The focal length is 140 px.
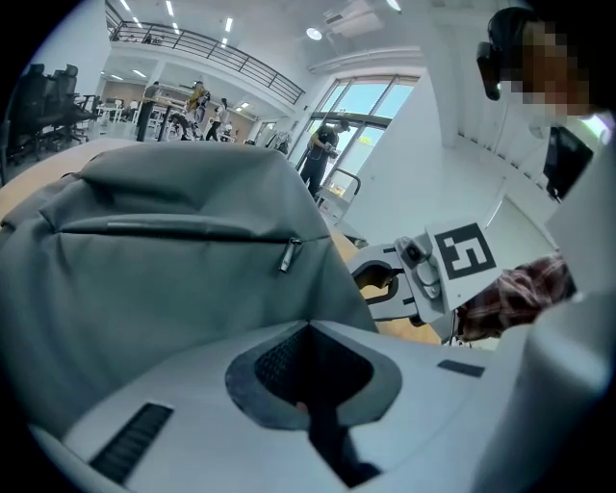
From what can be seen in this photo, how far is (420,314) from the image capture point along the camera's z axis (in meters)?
0.12

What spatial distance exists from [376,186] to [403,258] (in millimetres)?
2907

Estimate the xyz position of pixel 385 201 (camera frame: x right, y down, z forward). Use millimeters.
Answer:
(1445, -840, 2379)

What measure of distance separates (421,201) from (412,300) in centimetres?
265.4

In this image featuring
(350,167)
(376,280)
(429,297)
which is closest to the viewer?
(429,297)

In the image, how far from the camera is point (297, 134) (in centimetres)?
448.7

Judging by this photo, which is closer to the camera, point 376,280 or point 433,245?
point 433,245

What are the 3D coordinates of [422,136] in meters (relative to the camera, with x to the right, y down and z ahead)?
(2.107, -2.031, 1.814)

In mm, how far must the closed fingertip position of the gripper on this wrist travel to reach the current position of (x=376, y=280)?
122

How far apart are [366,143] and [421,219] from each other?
2291 mm

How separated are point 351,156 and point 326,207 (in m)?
1.69

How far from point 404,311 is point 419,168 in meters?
2.95

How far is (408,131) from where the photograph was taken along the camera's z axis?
77.79 inches

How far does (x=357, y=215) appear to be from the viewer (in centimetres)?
275.0

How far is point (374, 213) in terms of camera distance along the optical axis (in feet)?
8.24

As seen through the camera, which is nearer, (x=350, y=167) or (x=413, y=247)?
(x=413, y=247)

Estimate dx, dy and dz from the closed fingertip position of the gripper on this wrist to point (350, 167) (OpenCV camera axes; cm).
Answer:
(108.7, -203.1, 308.2)

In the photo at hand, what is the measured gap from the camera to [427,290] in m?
0.13

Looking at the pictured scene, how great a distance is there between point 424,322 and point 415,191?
275.3 cm

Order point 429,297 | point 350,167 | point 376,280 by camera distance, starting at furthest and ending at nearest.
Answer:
point 350,167 > point 376,280 > point 429,297

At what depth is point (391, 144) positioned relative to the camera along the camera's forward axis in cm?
225.6

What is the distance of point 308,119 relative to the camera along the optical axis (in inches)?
165.73

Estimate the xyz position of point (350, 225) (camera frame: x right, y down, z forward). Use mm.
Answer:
(892, -439, 2794)

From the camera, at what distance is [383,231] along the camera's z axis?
2378 mm
